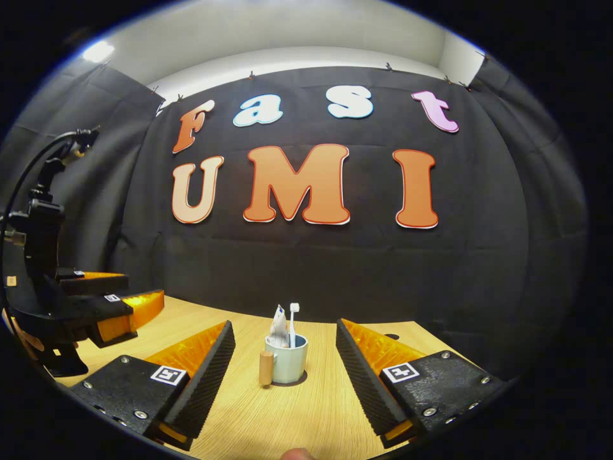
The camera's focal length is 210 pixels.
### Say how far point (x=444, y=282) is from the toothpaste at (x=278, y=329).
about 60.2 cm

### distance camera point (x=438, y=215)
about 57.8 cm

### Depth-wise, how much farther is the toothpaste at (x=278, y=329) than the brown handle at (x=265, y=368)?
about 5.8 cm

